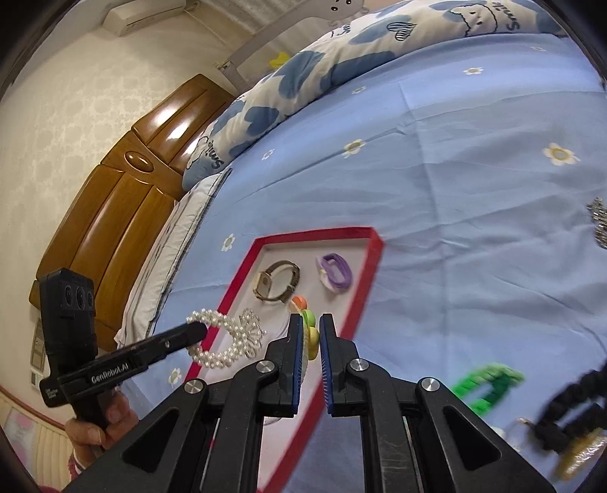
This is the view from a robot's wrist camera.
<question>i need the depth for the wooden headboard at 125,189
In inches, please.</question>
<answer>32.8 in</answer>
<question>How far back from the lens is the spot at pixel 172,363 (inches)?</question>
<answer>14.7 in</answer>
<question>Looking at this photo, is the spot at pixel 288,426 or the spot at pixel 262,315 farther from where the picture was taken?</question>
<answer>The spot at pixel 262,315</answer>
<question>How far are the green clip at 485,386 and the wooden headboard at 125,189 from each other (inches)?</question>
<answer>51.7 in</answer>
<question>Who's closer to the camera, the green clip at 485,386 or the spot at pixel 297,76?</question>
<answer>The green clip at 485,386</answer>
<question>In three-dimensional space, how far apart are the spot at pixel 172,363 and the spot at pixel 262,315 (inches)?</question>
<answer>10.4 in</answer>
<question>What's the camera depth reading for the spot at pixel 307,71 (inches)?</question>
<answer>23.2 in</answer>
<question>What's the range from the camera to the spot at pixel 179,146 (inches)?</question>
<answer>41.5 in</answer>
